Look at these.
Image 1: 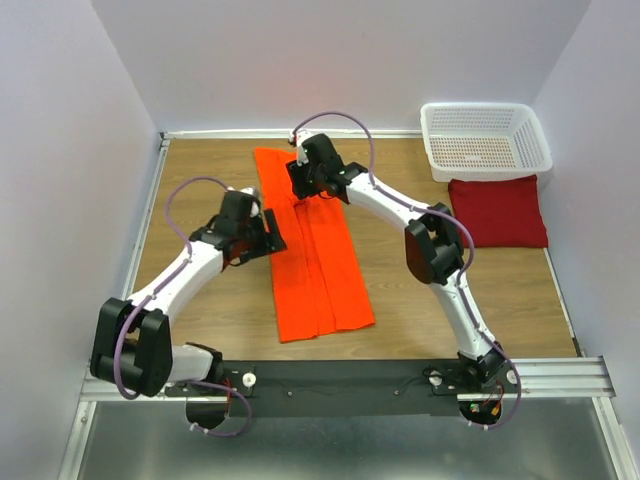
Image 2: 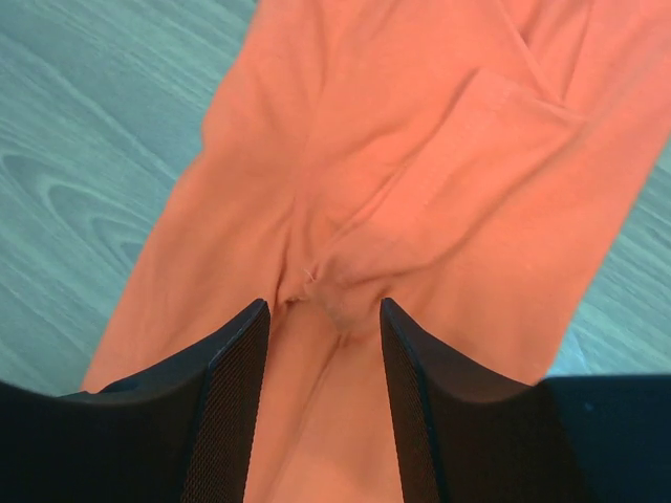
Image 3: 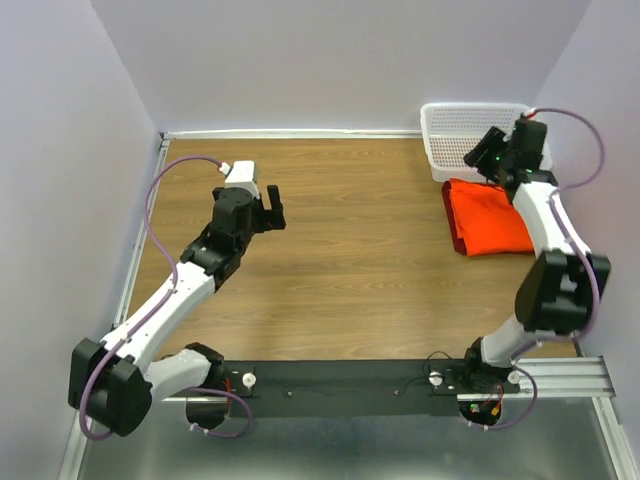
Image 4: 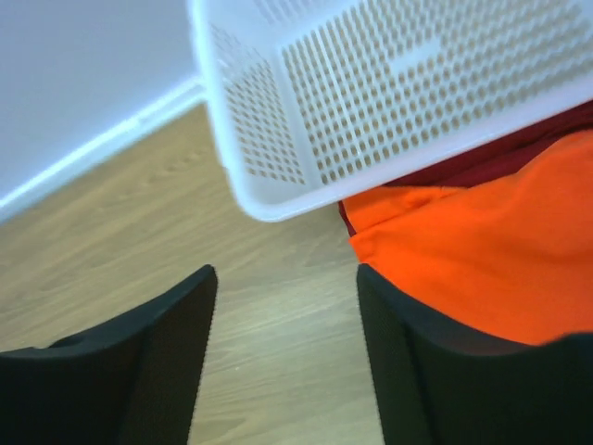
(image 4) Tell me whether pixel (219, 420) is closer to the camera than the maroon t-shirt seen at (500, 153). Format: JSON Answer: {"estimate": false}
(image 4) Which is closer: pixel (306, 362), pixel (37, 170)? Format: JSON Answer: {"estimate": "pixel (306, 362)"}
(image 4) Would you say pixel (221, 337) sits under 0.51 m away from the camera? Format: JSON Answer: {"estimate": true}
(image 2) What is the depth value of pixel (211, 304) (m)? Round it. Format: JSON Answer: {"estimate_m": 0.22}
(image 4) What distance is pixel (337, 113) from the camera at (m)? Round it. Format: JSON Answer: {"estimate_m": 0.35}
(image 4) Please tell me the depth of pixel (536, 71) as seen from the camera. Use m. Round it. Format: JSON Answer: {"estimate_m": 0.29}
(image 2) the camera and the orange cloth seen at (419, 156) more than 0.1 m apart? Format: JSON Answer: {"estimate": true}
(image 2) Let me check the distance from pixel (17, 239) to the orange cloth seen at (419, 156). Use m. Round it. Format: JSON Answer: {"estimate_m": 0.23}
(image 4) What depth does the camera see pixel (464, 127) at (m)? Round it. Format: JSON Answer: {"estimate_m": 0.30}
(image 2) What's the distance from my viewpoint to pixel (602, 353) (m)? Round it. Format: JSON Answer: {"estimate_m": 0.21}
